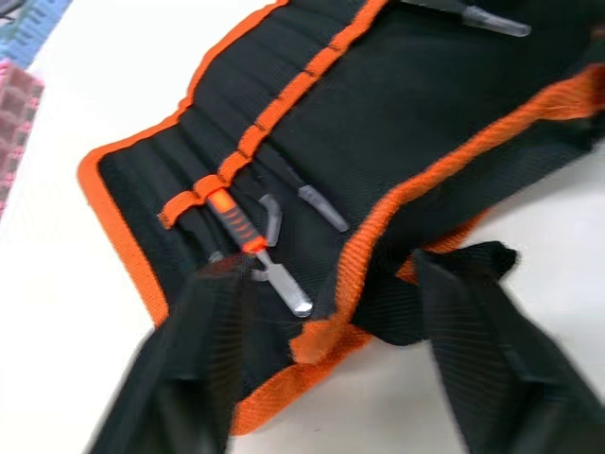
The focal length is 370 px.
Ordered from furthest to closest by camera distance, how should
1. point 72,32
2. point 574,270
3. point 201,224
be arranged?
point 72,32, point 201,224, point 574,270

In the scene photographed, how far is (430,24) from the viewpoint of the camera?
15.4 cm

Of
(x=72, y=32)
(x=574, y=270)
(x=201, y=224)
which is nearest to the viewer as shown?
(x=574, y=270)

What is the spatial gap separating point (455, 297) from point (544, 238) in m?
0.06

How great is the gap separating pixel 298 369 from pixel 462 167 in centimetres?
8.0

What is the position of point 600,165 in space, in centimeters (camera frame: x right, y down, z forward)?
(8.7, -1.8, 10.7)

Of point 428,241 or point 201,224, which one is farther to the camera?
point 201,224

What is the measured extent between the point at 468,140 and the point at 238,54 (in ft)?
0.45

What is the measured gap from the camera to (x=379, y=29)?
16.5 cm

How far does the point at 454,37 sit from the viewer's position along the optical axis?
146 millimetres

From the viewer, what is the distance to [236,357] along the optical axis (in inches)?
2.84

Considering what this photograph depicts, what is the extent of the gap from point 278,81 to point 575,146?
12.5 centimetres

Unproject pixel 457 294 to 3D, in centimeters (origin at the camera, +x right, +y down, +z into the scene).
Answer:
(2.9, 1.3, 7.0)

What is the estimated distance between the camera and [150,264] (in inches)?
6.28

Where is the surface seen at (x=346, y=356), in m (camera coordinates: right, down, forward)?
(0.014, 0.040, 0.114)

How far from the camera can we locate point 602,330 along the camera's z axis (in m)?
0.09

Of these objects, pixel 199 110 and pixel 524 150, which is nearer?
pixel 524 150

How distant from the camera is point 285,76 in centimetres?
17.8

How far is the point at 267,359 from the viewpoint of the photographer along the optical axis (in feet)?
0.39

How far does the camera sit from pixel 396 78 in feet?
0.48

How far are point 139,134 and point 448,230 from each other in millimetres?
169

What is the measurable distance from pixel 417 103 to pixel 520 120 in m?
0.04

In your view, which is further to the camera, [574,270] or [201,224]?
[201,224]
